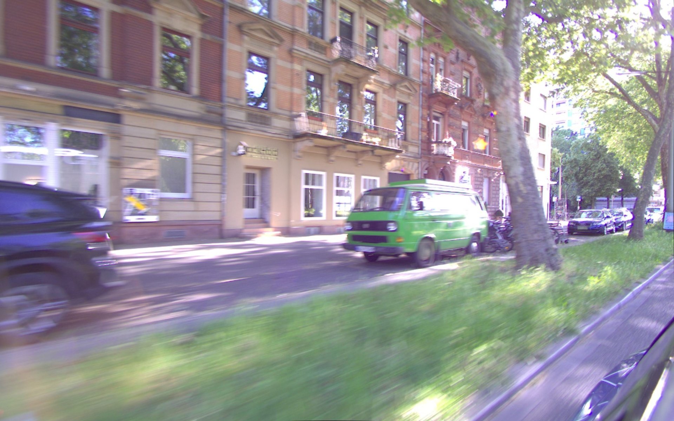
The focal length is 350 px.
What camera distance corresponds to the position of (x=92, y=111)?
10.5 m

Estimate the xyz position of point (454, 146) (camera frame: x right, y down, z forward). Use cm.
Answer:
(839, -399, 2393)

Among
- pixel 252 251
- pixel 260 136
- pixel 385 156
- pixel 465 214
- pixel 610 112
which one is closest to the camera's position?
pixel 465 214

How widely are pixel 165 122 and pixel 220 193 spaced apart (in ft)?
9.94

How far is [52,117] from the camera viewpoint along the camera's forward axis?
992cm

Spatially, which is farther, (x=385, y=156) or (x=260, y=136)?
(x=385, y=156)

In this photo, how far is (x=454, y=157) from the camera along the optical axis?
23.3 m

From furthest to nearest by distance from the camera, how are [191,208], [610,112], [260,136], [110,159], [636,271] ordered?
[610,112], [260,136], [191,208], [110,159], [636,271]

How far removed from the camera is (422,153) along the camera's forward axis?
21.3m

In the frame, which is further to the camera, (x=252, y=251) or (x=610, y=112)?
(x=610, y=112)

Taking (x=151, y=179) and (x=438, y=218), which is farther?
(x=151, y=179)

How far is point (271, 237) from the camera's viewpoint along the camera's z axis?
1360 centimetres

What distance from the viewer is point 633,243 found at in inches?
453

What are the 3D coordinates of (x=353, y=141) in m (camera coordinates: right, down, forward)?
(0.97, -2.86, 16.03)

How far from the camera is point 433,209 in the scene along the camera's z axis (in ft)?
26.7

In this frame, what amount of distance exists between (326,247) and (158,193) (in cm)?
601

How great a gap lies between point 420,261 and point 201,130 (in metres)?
9.01

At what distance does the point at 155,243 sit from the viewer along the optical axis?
11.2m

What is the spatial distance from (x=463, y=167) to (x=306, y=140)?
13484 millimetres

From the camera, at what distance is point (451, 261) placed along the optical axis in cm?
804

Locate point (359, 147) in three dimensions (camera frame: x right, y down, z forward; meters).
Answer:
(1.37, -2.83, 17.39)

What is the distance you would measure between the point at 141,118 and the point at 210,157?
8.11 feet

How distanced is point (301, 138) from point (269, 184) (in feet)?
7.70
